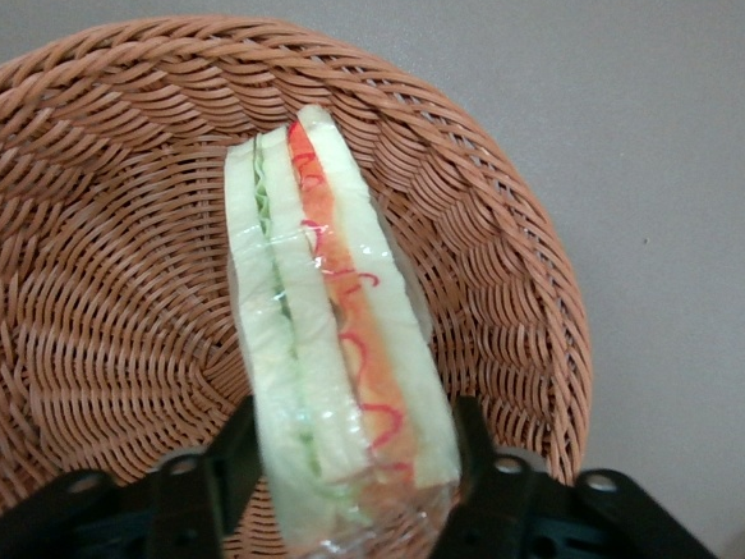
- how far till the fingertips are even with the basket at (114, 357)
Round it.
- 3 in ahead.
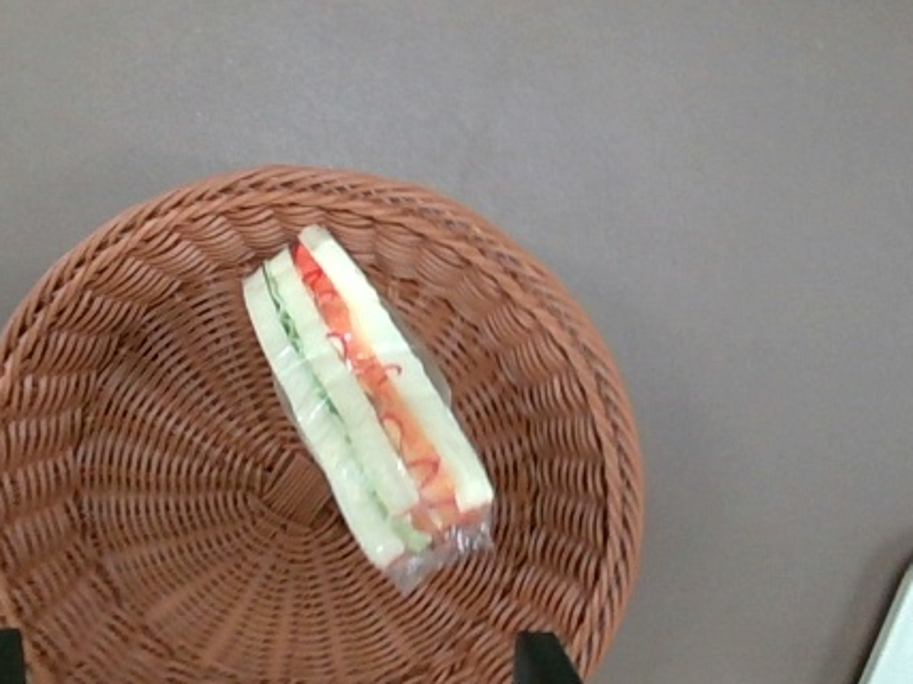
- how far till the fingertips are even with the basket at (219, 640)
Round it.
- 9 in ahead.
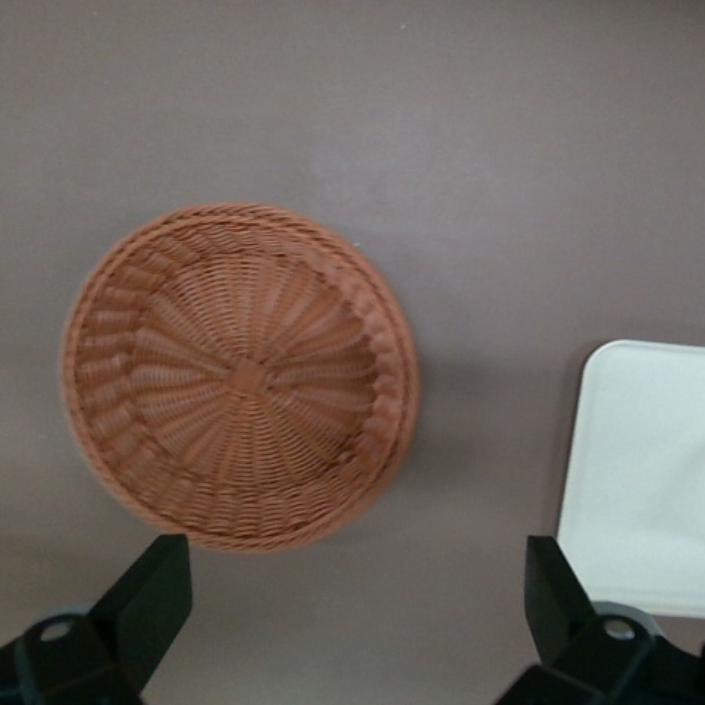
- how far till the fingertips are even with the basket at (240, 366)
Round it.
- 14 in ahead.
